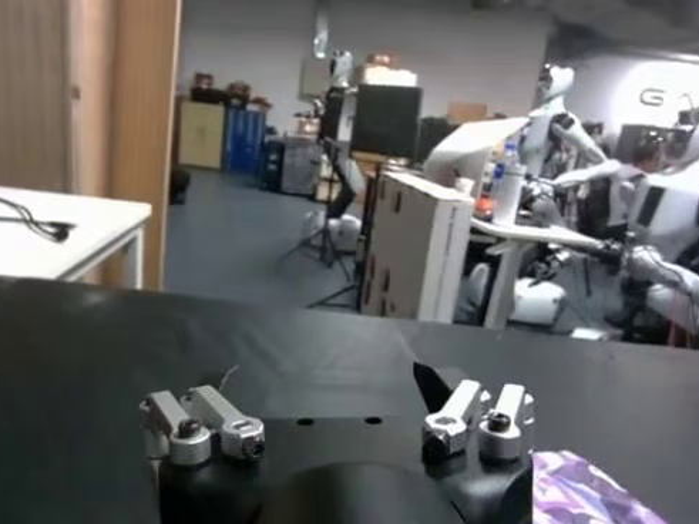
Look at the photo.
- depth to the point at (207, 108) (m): 6.725
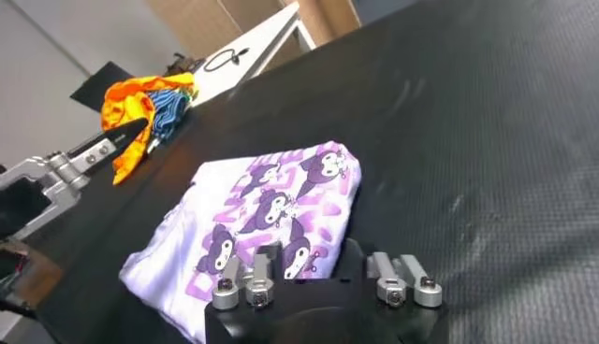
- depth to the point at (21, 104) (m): 2.901
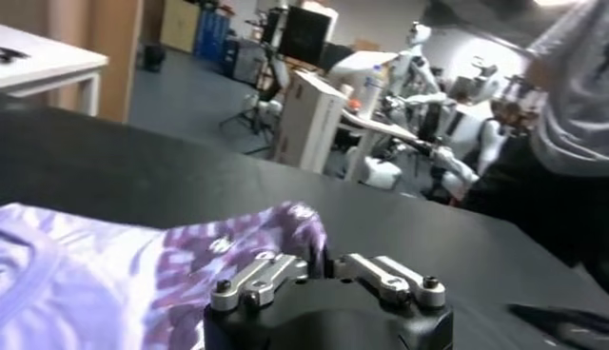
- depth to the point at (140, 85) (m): 3.725
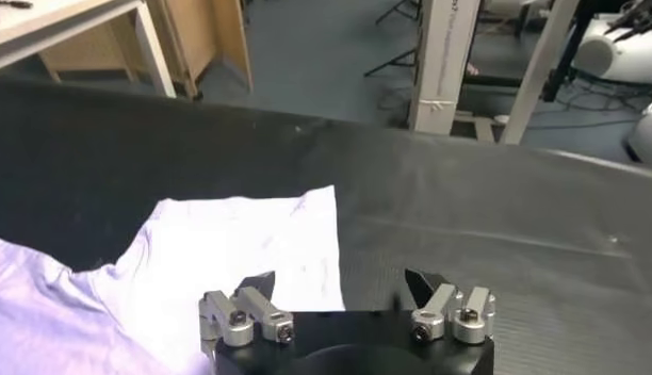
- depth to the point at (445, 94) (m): 1.028
